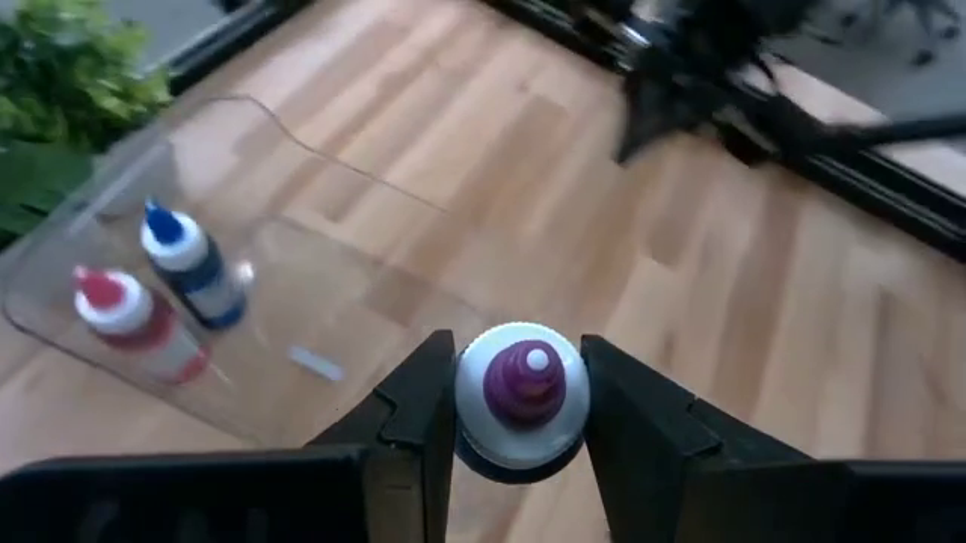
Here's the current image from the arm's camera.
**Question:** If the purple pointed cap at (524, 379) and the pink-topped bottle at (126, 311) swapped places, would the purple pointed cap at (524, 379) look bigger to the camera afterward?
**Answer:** no

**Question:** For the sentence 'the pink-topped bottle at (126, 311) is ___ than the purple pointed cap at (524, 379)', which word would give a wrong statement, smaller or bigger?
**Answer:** smaller

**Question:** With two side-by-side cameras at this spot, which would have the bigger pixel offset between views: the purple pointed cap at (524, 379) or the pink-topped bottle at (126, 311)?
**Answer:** the purple pointed cap

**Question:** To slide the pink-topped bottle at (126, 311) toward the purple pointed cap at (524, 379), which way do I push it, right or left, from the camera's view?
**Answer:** right

